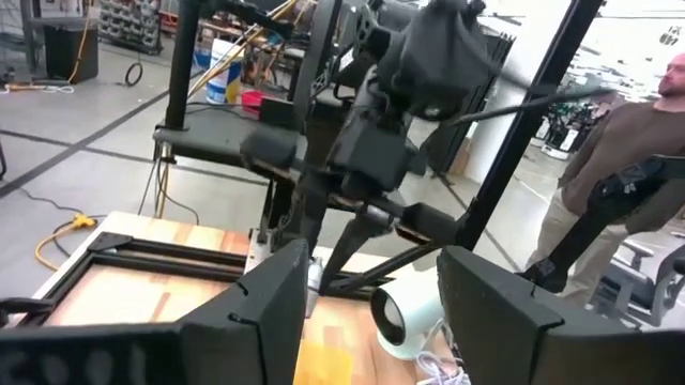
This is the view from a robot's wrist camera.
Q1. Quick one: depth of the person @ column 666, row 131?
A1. Maybe 1.51 metres.

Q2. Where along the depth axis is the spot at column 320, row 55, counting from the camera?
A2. That's 0.85 metres.

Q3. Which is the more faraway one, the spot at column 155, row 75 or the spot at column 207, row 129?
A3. Farther: the spot at column 155, row 75

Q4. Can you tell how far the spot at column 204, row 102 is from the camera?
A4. 1.21 metres from the camera.

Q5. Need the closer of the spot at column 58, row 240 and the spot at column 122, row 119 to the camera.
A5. The spot at column 58, row 240 sits closer.

